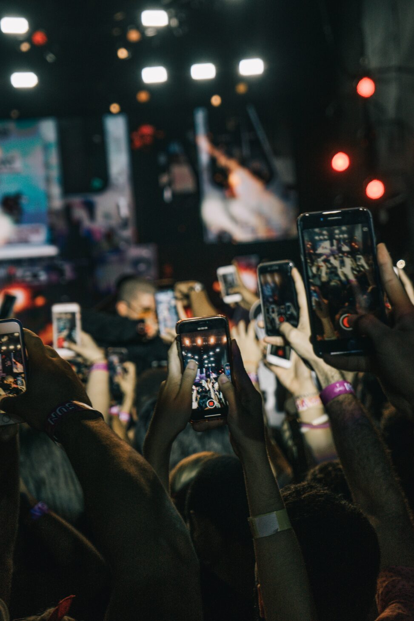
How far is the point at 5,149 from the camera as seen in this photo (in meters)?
8.53

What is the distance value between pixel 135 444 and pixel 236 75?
7.00 m

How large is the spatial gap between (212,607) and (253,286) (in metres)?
7.50

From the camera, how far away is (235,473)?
1.66m

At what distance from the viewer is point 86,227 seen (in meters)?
8.67

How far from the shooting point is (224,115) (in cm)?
866

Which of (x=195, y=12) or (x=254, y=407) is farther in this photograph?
(x=195, y=12)

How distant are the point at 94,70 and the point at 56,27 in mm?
810

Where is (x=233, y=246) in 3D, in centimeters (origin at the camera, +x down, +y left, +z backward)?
(-113, -47, -875)

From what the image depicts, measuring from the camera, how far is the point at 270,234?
343 inches

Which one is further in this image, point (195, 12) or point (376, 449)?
point (195, 12)

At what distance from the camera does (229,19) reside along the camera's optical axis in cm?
806

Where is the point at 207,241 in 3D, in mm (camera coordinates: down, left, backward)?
(-1216, -15, -8750)

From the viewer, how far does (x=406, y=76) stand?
5.75 meters

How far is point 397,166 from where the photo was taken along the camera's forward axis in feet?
20.4

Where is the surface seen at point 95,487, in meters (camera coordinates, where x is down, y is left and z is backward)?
(0.36, 0.23, -1.01)

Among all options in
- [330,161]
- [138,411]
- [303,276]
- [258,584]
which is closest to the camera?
[258,584]

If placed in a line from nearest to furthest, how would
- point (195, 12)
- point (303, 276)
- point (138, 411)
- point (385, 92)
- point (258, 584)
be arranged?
1. point (258, 584)
2. point (303, 276)
3. point (138, 411)
4. point (385, 92)
5. point (195, 12)

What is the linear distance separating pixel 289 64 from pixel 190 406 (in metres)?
8.35

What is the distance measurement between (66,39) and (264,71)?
3.33 meters

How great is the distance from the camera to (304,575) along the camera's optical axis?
1.05 metres

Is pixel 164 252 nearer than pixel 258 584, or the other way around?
pixel 258 584

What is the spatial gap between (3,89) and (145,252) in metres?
3.45
